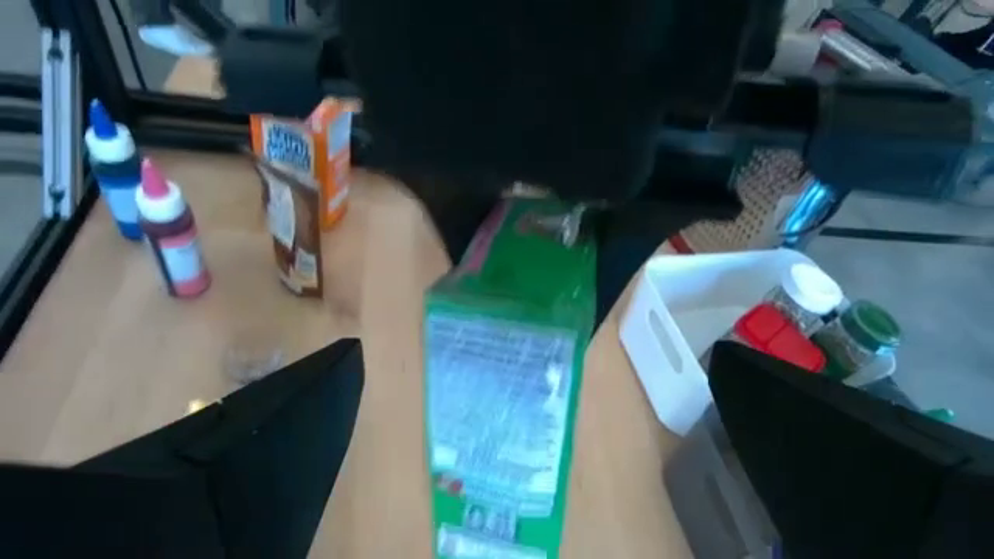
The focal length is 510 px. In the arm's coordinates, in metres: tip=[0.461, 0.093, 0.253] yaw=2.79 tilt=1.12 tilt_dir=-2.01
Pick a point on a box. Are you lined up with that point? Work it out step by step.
Box: at (505, 395)
Where the gripper would land if it went straight down: (543, 361)
Error right in the picture ~ -0.004 m
Error up in the picture ~ 0.004 m
Picture right, in the arm's axes = (cos(yaw), sin(yaw)) = (cos(2.79), sin(2.79)) = (-0.939, 0.344)
Picture up, in the arm's axes = (-sin(yaw), cos(yaw)) = (-0.344, -0.939)
Move = error right * picture right + error up * picture up = -0.004 * (-0.939, 0.344) + 0.004 * (-0.344, -0.939) = (0.002, -0.005) m
Target = tip + move = (0.461, 0.093) + (0.002, -0.005) = (0.463, 0.088) m
Distance to move = sqrt(0.002**2 + (-0.005)**2) = 0.005 m
Lined up (within 0.02 m)? 0.005 < 0.02, so yes
